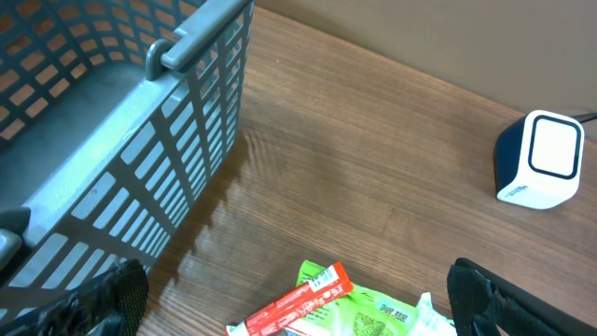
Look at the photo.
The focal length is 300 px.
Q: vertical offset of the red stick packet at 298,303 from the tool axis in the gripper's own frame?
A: Down 209 millimeters.
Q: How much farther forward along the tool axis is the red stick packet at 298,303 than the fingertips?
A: Roughly 163 millimeters.
